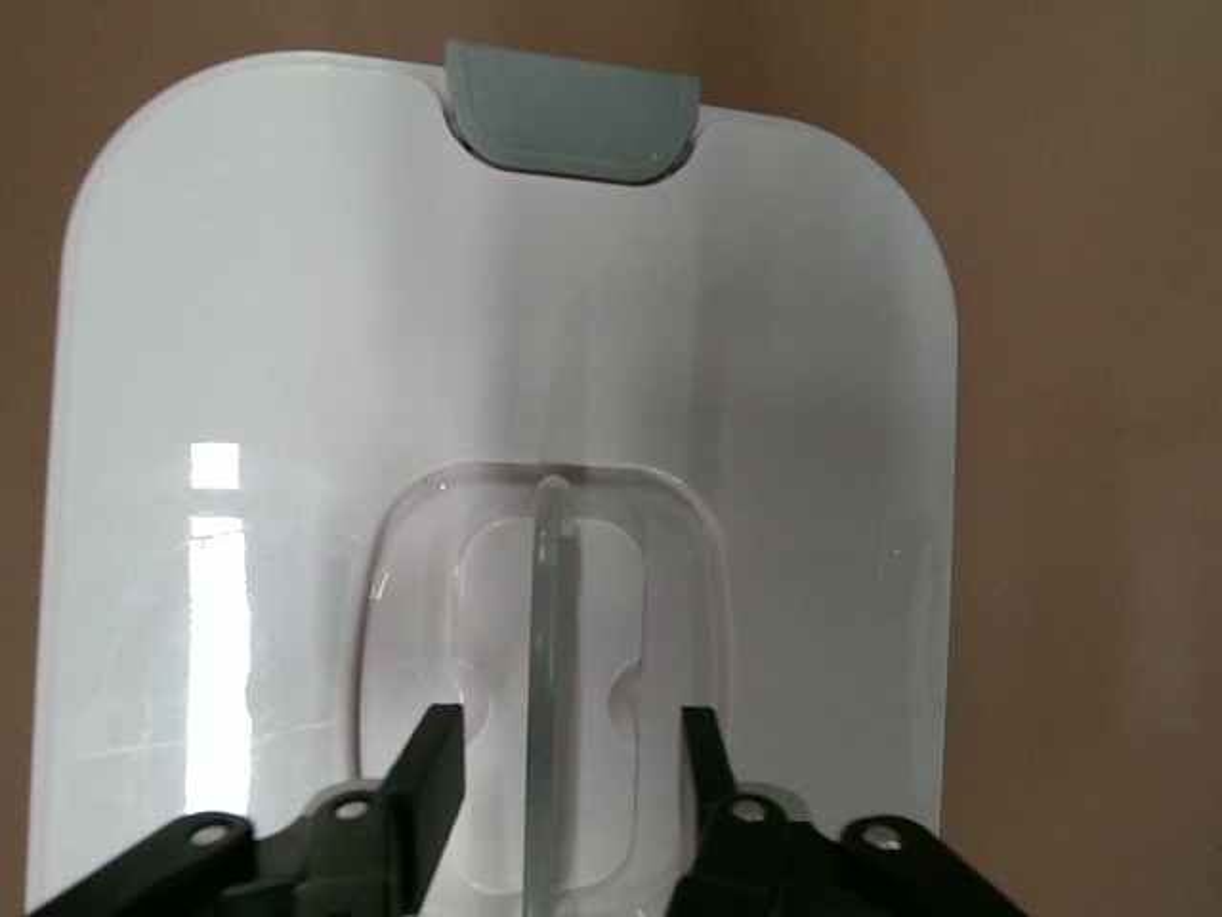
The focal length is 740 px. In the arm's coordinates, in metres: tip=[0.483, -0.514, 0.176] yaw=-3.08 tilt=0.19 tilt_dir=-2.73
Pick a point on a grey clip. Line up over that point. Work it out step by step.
Grey clip: at (571, 115)
Where the gripper would land: (557, 702)
Error right in the image ≈ 0.006 m
Error up in the image ≈ 0.153 m
Image right, in the arm's axes = (cos(yaw), sin(yaw)) = (cos(-3.08), sin(-3.08)) = (-0.998, -0.062)
Image up, in the arm's axes = (-sin(yaw), cos(yaw)) = (0.062, -0.998)
Move = error right · image right + error up · image up = 0.006 · (-0.998, -0.062) + 0.153 · (0.062, -0.998) = (0.003, -0.153) m
Goal = tip + move = (0.483, -0.514) + (0.003, -0.153) = (0.486, -0.667) m
Length of the move = √(0.003² + (-0.153)²) = 0.153 m
Lined up before the move (within 0.02 m)? 0.153 ≥ 0.02, so no
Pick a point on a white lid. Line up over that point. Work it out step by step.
White lid: at (497, 344)
Where the gripper would land: (557, 702)
Error right in the image ≈ -0.013 m
Error up in the image ≈ 0.094 m
Image right, in the arm's axes = (cos(yaw), sin(yaw)) = (cos(-3.08), sin(-3.08)) = (-0.998, -0.062)
Image up, in the arm's axes = (-sin(yaw), cos(yaw)) = (0.062, -0.998)
Move = error right · image right + error up · image up = -0.013 · (-0.998, -0.062) + 0.094 · (0.062, -0.998) = (0.019, -0.093) m
Goal = tip + move = (0.483, -0.514) + (0.019, -0.093) = (0.502, -0.607) m
Length of the move = √(0.019² + (-0.093)²) = 0.095 m
Lined up before the move (within 0.02 m)? 0.095 ≥ 0.02, so no
